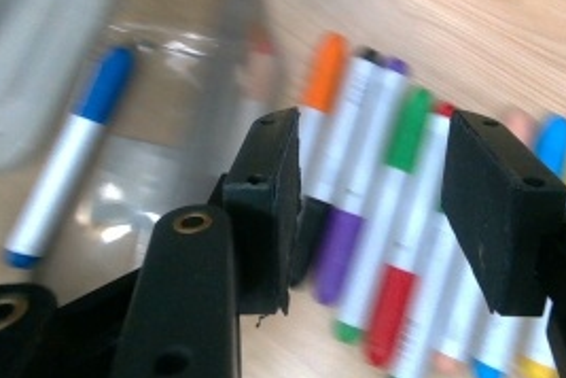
**Trimming a strip off just one side edge, which side, left or right, would you crop to cut out the green-capped marker seen at [401, 181] but keep the blue marker seen at [66, 153]?**
right

**A person stands in front of the camera, facing it. Which of their hands, right or left, is nearer to the blue marker seen at [66, 153]?**
right

